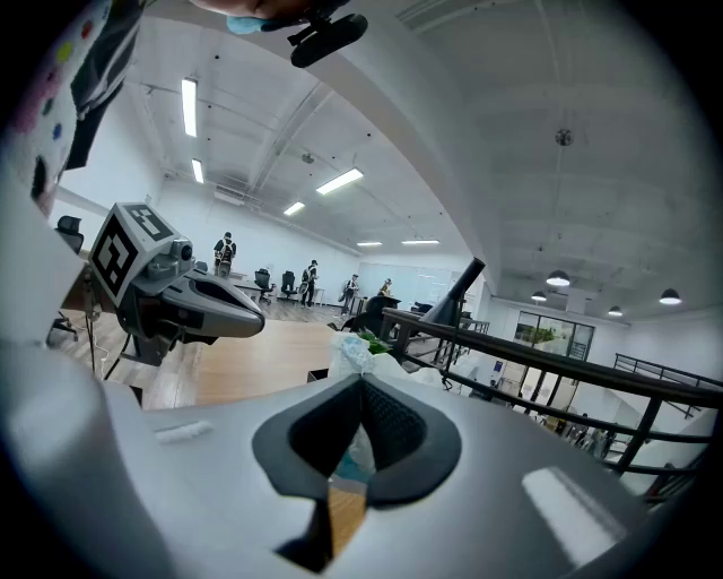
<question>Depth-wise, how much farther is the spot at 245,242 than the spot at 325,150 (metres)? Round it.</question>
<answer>2.0 m, approximately.</answer>
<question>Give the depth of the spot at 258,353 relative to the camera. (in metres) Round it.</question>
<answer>0.6 m from the camera.</answer>
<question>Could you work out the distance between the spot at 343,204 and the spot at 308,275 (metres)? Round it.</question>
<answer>It comes to 2.6 m.</answer>
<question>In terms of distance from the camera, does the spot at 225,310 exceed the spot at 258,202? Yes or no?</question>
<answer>No.</answer>
